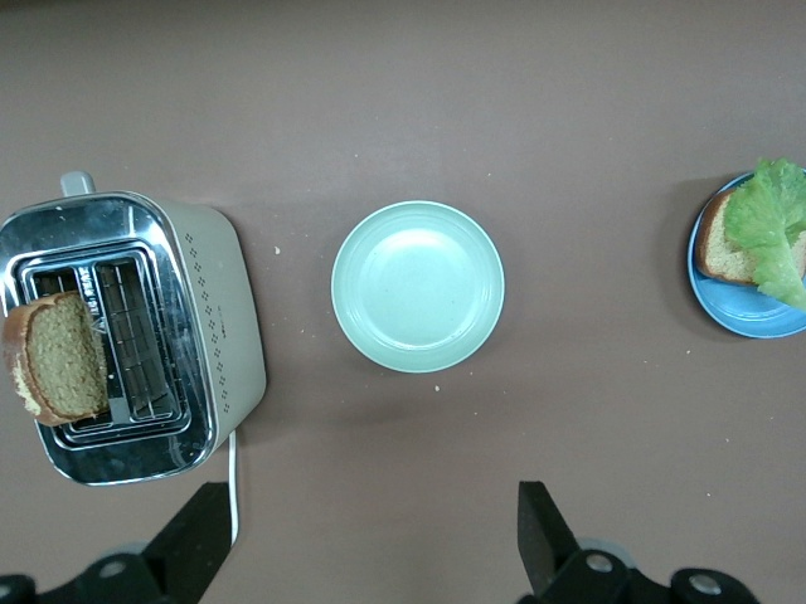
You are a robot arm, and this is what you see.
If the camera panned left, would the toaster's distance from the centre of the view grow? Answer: no
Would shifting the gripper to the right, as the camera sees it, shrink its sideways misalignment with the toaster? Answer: no
